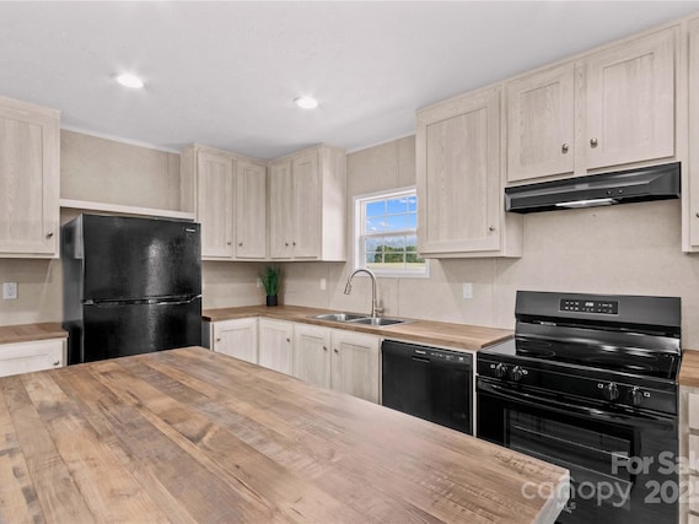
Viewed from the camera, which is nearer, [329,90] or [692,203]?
[692,203]

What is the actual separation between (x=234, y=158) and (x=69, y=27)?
203cm

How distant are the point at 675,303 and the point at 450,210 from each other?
1.29 m

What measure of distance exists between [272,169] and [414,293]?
2.01m

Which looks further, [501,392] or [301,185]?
[301,185]

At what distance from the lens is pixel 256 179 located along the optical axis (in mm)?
4048

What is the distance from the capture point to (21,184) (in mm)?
2625

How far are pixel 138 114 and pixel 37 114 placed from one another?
0.63 meters

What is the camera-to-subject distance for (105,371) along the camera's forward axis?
1.46 m

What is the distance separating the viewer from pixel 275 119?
302 centimetres

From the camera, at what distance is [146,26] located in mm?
1844

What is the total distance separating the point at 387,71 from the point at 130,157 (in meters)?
2.51

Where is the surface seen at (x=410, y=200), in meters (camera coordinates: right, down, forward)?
(0.53, -0.53, 3.39)

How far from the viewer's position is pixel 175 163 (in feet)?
12.4

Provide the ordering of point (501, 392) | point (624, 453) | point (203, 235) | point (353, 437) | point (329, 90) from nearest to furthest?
point (353, 437), point (624, 453), point (501, 392), point (329, 90), point (203, 235)

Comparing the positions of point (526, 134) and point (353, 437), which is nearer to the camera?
point (353, 437)

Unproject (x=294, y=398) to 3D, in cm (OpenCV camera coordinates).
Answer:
(-17, 41, 118)

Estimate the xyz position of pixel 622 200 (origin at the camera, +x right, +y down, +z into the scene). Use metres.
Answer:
(1.43, -0.32, 2.07)

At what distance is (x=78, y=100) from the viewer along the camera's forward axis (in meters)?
2.63

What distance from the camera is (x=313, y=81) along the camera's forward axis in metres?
2.41

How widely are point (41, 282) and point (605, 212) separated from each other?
3.95m

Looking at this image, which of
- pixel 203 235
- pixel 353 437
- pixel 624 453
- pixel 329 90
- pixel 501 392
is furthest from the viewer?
pixel 203 235

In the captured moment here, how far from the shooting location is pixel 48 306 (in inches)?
119
